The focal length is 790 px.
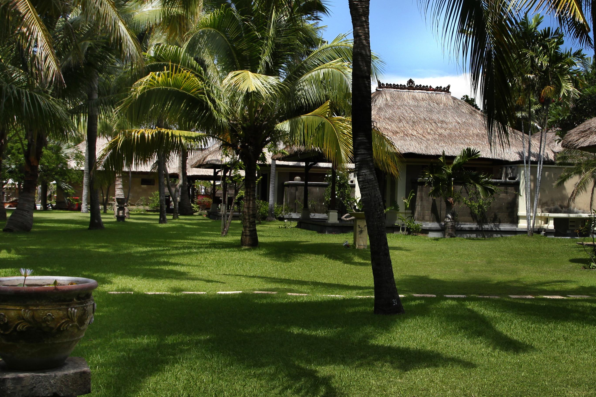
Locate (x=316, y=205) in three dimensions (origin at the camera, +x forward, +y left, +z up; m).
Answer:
(27.08, -0.68, -0.23)

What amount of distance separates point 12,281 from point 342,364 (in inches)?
136

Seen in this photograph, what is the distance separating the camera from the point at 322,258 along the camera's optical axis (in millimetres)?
15000

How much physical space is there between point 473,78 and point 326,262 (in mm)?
6217

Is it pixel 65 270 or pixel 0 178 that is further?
pixel 0 178

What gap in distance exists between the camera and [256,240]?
17.1 meters

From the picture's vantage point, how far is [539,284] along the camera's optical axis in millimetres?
11701

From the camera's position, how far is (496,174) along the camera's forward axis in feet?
80.5

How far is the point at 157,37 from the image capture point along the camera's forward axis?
73.2ft

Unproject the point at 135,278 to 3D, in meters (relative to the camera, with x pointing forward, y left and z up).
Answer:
(11.66, 2.27, -1.12)

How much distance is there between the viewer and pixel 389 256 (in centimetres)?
1074

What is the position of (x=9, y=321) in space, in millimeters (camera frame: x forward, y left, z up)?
(3047, 1035, -444)

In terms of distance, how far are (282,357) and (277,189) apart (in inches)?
1034

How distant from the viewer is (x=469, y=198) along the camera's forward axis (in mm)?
21892

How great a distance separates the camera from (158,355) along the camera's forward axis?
256 inches

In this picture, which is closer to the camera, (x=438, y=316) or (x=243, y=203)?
(x=438, y=316)

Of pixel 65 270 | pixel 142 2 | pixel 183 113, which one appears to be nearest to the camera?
pixel 65 270

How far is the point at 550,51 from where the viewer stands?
2278cm

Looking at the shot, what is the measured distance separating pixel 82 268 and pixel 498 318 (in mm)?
7031

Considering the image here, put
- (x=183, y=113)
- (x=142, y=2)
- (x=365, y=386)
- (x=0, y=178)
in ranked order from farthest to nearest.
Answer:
(x=0, y=178) > (x=142, y=2) > (x=183, y=113) > (x=365, y=386)

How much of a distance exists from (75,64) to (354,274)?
399 inches

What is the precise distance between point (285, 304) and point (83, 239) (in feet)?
35.0

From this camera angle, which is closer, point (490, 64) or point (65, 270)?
point (490, 64)
